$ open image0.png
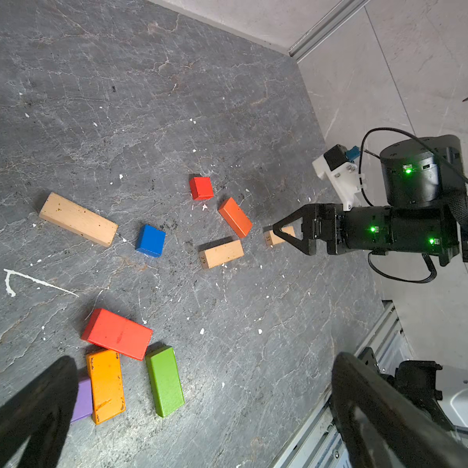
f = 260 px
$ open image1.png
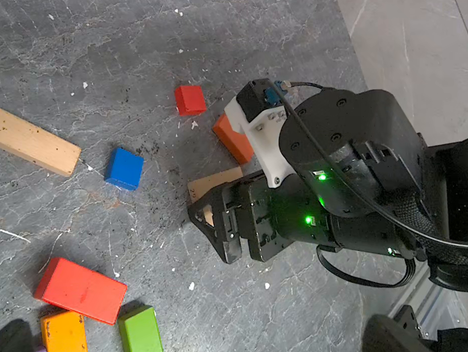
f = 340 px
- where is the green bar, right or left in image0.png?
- left
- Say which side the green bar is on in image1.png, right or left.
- left
